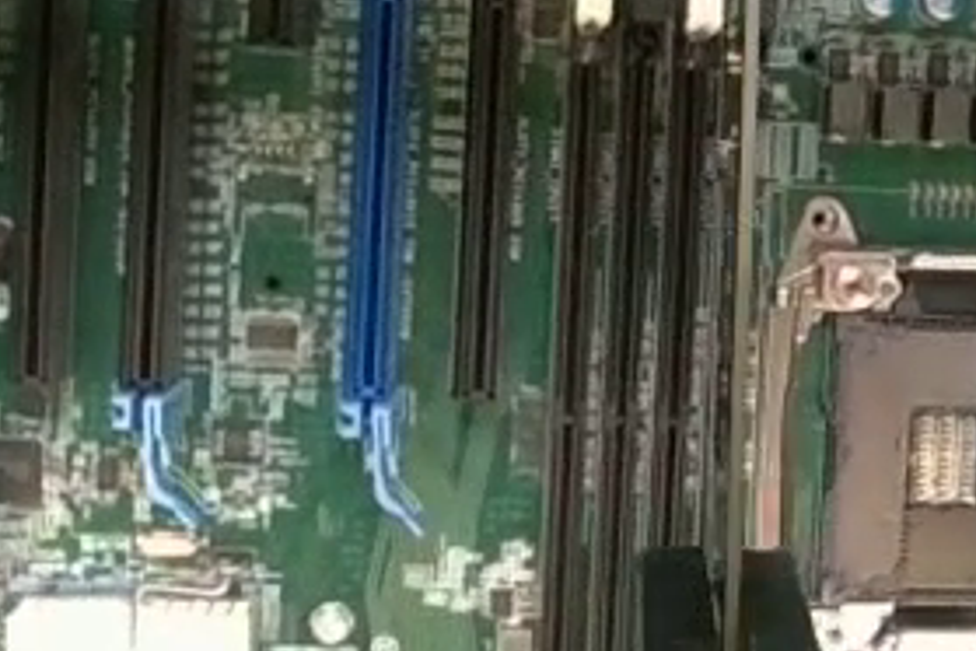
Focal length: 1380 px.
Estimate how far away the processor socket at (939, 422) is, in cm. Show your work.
Physical size ≈ 7.2 cm
Endpoints: (930, 606), (949, 249)
Size in the image = √((949 − 930)² + (606 − 249)²) = 358 px
Distance = focal length × physical size / size in the image = 1380 × 7.2 / 358 = 27.8 cm
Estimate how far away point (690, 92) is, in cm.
26.7
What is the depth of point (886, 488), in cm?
27.7
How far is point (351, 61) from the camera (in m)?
0.266
